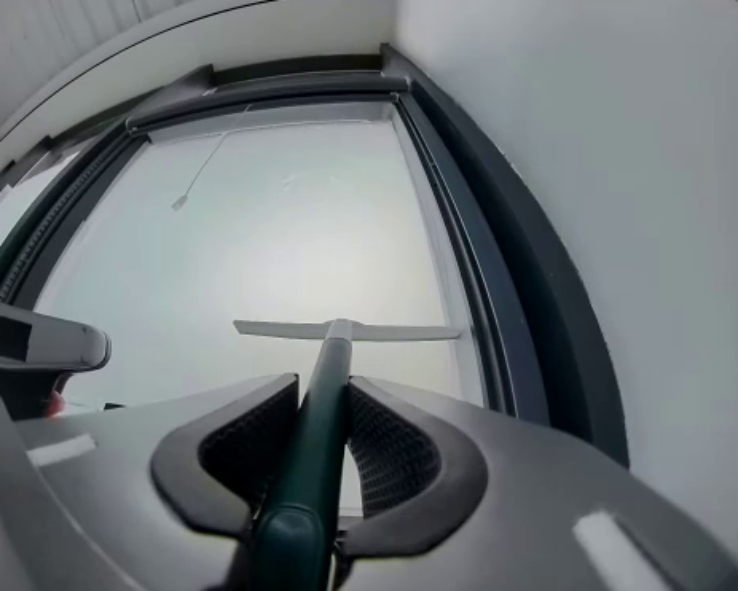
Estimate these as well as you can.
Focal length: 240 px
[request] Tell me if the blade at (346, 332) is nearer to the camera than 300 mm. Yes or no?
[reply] yes
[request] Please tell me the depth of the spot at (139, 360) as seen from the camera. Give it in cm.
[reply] 22.3 cm
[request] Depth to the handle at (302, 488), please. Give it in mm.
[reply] 64 mm
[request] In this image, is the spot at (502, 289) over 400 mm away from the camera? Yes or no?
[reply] no
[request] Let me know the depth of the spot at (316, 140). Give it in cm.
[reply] 47.6 cm
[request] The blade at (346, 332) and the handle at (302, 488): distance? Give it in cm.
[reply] 10.4 cm
